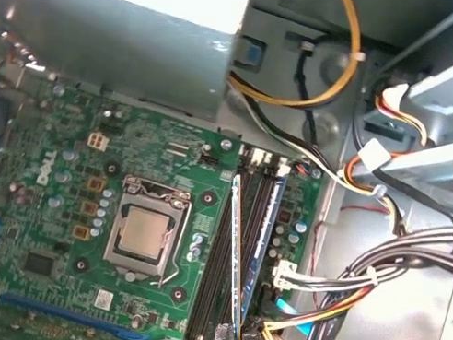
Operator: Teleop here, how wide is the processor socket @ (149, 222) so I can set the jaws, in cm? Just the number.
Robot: 4.8
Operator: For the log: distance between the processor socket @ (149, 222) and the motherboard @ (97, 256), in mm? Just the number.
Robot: 47
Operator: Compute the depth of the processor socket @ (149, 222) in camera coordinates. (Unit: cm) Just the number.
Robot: 26.8
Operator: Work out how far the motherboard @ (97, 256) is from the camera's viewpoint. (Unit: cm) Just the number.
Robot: 27.1
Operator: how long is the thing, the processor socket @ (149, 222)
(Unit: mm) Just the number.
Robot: 68
